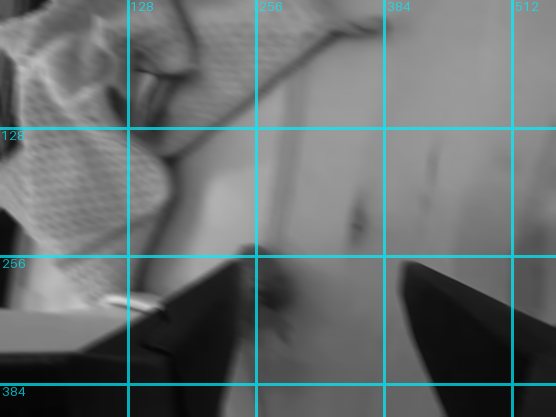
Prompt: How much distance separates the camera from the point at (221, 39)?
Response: about 22cm

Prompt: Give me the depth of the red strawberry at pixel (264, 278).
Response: about 18cm

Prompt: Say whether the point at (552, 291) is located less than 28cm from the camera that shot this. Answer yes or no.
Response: yes

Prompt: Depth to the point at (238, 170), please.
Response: about 22cm

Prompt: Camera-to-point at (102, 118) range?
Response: about 19cm

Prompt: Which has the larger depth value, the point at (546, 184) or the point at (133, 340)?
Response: the point at (546, 184)

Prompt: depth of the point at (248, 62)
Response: about 21cm

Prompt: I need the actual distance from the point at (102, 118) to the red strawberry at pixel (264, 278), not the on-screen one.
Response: about 11cm

